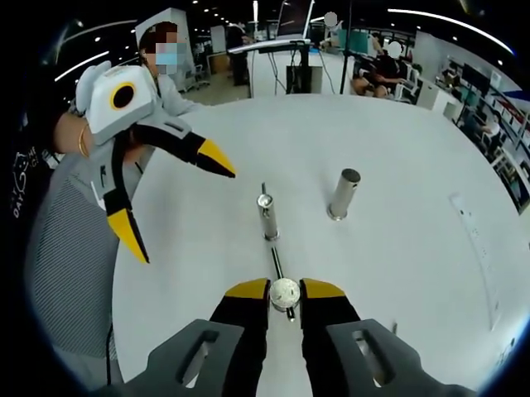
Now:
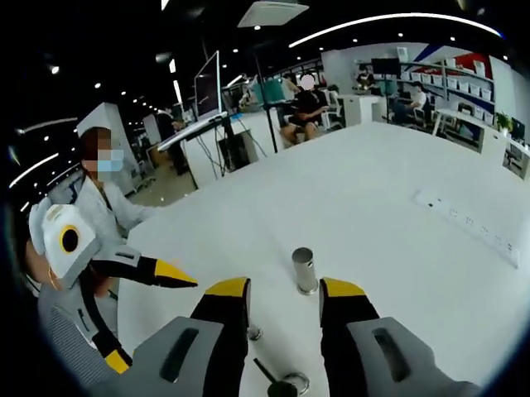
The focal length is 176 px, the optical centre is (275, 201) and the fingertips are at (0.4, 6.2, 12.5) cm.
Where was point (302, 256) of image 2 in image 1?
[351, 175]
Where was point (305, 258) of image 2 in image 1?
[353, 178]
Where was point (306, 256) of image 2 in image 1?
[354, 177]
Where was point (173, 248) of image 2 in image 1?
[221, 139]
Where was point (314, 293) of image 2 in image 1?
[340, 221]
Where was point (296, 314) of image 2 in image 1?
[316, 232]
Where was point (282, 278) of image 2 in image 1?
[315, 195]
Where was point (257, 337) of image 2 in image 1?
[273, 239]
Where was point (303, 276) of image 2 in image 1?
[340, 197]
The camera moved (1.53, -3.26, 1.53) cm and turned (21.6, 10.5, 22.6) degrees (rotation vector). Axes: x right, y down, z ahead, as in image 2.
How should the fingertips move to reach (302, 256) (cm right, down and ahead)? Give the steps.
Same point in image 1: (351, 175)
Lens distortion: too large to triangulate
Estimated depth: about 15.1 cm
Right of the camera: about 2.3 cm
Down from the camera: about 4.9 cm
From the fingertips = (right, down, depth) - fingertips = (2.3, 4.9, 15.1) - (0.4, 6.2, 12.5) = (1.9, -1.3, 2.6) cm
Between the fingers? no
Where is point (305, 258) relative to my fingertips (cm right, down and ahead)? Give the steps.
Same point in image 1: (353, 178)
Lens distortion: too large to triangulate
Estimated depth: about 14.9 cm
Right of the camera: about 2.6 cm
Down from the camera: about 5.0 cm
From the fingertips = (right, down, depth) - fingertips = (2.6, 5.0, 14.9) - (0.4, 6.2, 12.5) = (2.2, -1.2, 2.4) cm
Between the fingers? no
